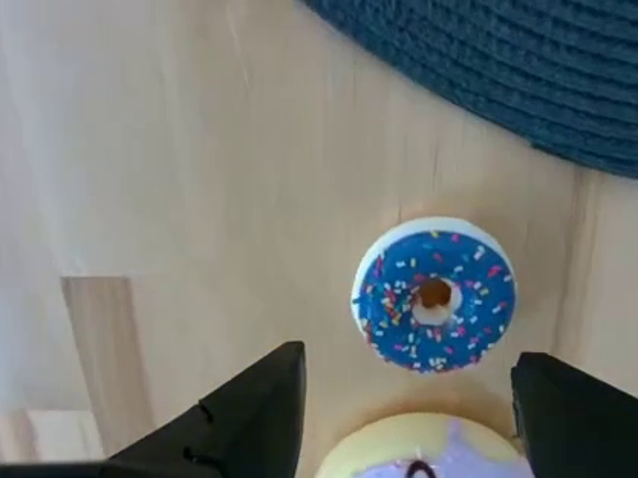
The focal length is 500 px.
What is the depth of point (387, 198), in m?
0.149
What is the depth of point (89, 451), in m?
0.186
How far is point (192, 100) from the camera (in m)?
0.139
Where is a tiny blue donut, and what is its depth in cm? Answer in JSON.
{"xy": [435, 281], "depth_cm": 14.8}
